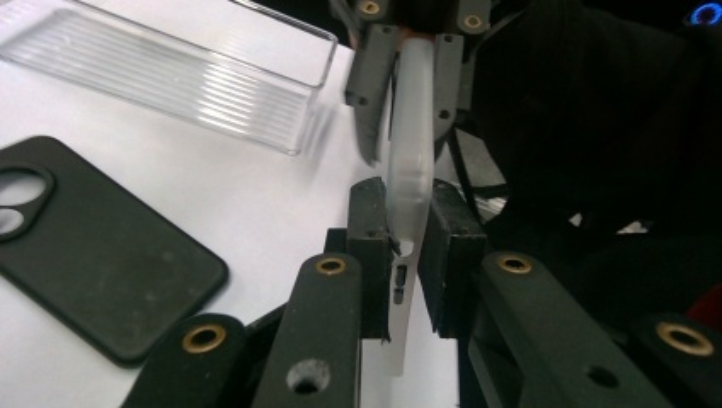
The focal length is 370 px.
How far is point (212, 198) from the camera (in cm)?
27.3
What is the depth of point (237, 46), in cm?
40.2
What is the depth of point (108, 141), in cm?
27.2
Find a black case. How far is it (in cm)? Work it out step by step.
Pixel: (94, 262)
Opposite edges: (45, 307), (130, 192)
Size in the image = sqrt((130 - 45)^2 + (307 - 192)^2) = 143 px
Physical size ≈ 8.0 cm
Depth = focal length * physical size / size in the image = 370 * 8.0 / 143 = 20.7 cm
